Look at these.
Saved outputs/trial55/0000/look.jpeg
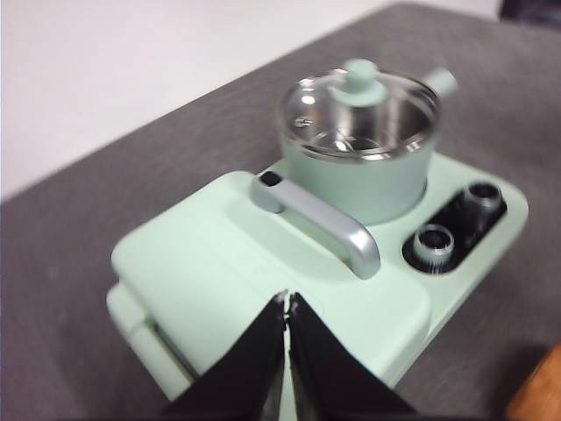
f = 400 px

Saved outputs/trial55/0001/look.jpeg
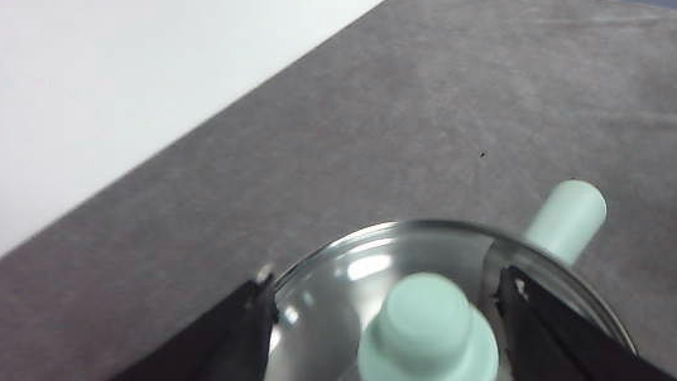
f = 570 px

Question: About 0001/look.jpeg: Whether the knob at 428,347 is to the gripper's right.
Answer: yes

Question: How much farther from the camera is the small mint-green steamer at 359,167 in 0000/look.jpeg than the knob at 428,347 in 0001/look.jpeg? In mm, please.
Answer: 159 millimeters

